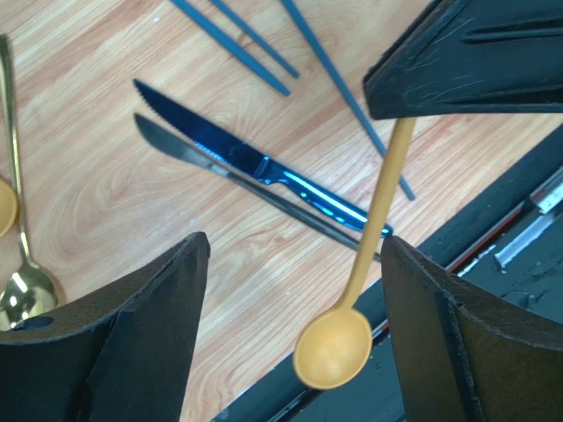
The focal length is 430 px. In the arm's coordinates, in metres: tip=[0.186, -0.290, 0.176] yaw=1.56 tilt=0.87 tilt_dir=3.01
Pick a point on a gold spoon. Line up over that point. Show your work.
Gold spoon: at (24, 287)
Where the gripper would land: (263, 215)
Gap right in the image ~ -0.158 m
Gap up in the image ~ -0.048 m
Image right, in the arm's axes = (cos(yaw), sin(yaw)) = (cos(1.56), sin(1.56)) = (0.011, 1.000)
Image up, in the arm's axes = (-sin(yaw), cos(yaw)) = (-1.000, 0.011)
Move = gap right * image right + gap up * image up = -0.158 * (0.011, 1.000) + (-0.048) * (-1.000, 0.011) = (0.046, -0.159) m
Goal = tip + move = (0.186, -0.290) + (0.046, -0.159) = (0.232, -0.449) m
Distance to move = sqrt(0.046**2 + (-0.159)**2) = 0.166 m
Lined up to begin with (within 0.02 m)? 0.166 >= 0.02, so no
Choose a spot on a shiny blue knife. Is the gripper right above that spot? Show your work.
Shiny blue knife: at (256, 164)
Where the gripper would land: (263, 215)
Gap right in the image ~ -0.005 m
Gap up in the image ~ 0.038 m
Image right, in the arm's axes = (cos(yaw), sin(yaw)) = (cos(1.56), sin(1.56)) = (0.011, 1.000)
Image up, in the arm's axes = (-sin(yaw), cos(yaw)) = (-1.000, 0.011)
Move = gap right * image right + gap up * image up = -0.005 * (0.011, 1.000) + 0.038 * (-1.000, 0.011) = (-0.038, -0.005) m
Goal = tip + move = (0.186, -0.290) + (-0.038, -0.005) = (0.148, -0.295) m
Distance to move = sqrt((-0.038)**2 + (-0.005)**2) = 0.038 m
Lined up (within 0.02 m)? 0.038 >= 0.02, so no
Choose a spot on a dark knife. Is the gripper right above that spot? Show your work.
Dark knife: at (196, 154)
Where the gripper would land: (263, 215)
Gap right in the image ~ -0.048 m
Gap up in the image ~ 0.043 m
Image right, in the arm's axes = (cos(yaw), sin(yaw)) = (cos(1.56), sin(1.56)) = (0.011, 1.000)
Image up, in the arm's axes = (-sin(yaw), cos(yaw)) = (-1.000, 0.011)
Move = gap right * image right + gap up * image up = -0.048 * (0.011, 1.000) + 0.043 * (-1.000, 0.011) = (-0.044, -0.048) m
Goal = tip + move = (0.186, -0.290) + (-0.044, -0.048) = (0.142, -0.338) m
Distance to move = sqrt((-0.044)**2 + (-0.048)**2) = 0.065 m
Lined up (within 0.02 m)? 0.065 >= 0.02, so no
